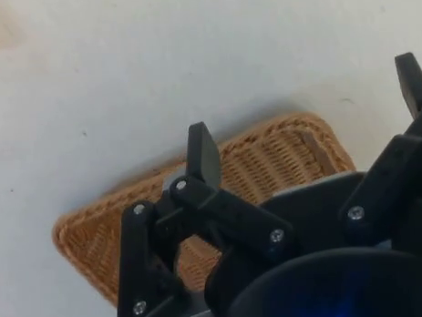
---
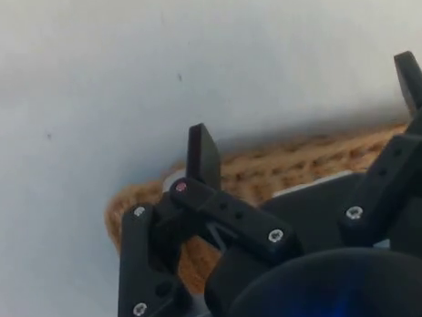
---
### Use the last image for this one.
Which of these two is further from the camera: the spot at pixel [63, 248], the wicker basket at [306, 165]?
The spot at pixel [63, 248]

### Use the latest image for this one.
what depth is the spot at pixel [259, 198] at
0.436m

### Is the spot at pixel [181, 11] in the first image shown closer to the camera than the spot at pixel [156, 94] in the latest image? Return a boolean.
False

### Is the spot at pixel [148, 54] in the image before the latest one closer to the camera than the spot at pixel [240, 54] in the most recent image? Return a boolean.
False

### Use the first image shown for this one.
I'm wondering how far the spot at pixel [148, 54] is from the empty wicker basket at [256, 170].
0.156m

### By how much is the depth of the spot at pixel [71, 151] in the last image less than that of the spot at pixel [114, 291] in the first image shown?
0.166m

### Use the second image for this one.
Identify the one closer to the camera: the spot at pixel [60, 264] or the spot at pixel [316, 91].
The spot at pixel [316, 91]

